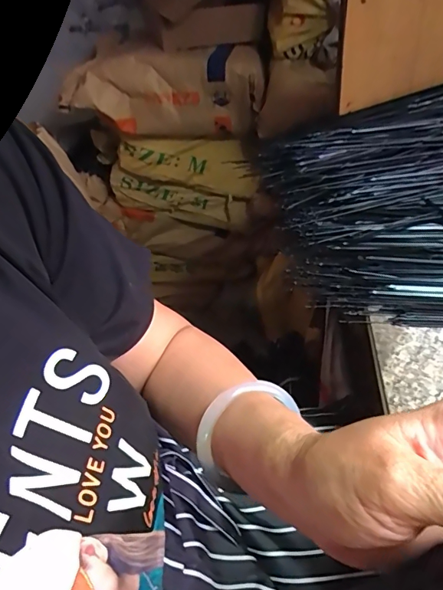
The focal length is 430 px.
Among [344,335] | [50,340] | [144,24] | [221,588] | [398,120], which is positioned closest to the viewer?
[50,340]

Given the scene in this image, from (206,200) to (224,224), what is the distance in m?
0.103

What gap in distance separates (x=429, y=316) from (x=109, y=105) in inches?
38.82

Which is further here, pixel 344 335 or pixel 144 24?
pixel 144 24

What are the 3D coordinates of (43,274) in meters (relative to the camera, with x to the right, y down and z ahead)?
(-0.094, -0.011, 0.229)

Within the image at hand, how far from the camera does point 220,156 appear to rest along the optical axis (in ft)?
3.838

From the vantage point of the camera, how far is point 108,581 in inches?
8.37

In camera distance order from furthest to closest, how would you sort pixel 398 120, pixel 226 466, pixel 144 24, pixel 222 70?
pixel 144 24, pixel 222 70, pixel 398 120, pixel 226 466

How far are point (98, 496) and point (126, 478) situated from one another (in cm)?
2.2

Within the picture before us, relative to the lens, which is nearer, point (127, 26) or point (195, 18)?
point (195, 18)

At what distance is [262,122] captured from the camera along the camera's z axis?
101.9 centimetres

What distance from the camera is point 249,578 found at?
412 mm

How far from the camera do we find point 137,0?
136.4 centimetres

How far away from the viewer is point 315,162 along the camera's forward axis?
21.78 inches

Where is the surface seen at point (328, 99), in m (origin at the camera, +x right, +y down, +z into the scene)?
(0.239, -0.436, 0.963)

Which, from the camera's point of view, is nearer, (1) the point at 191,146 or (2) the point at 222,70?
(2) the point at 222,70

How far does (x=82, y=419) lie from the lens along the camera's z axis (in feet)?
0.749

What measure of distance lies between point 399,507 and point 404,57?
62.9cm

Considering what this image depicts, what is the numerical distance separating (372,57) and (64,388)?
24.04 inches

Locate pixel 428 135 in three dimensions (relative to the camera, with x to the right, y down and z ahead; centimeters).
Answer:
(26.8, -20.8, 56.0)

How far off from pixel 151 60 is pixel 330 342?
2.669 feet

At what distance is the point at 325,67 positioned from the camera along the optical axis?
40.43 inches

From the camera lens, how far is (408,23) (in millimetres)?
565
